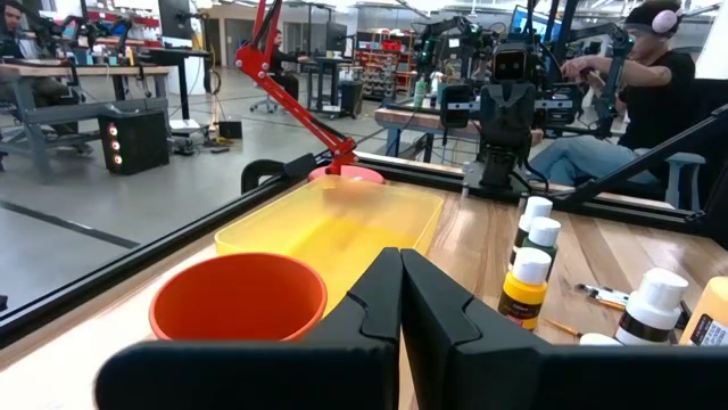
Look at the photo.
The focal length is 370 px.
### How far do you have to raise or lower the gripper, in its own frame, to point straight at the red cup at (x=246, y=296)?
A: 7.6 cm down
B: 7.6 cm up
A

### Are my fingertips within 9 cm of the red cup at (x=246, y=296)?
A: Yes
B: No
B

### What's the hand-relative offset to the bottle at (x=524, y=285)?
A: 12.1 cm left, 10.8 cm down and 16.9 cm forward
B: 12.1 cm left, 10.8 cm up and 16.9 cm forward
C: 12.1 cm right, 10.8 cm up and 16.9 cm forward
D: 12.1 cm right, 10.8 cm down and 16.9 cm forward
D

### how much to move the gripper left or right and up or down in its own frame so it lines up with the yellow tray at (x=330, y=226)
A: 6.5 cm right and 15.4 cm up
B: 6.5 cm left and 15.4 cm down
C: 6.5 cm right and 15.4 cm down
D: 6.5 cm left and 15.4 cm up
B

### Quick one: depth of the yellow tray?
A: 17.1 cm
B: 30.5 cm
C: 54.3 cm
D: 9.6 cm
C

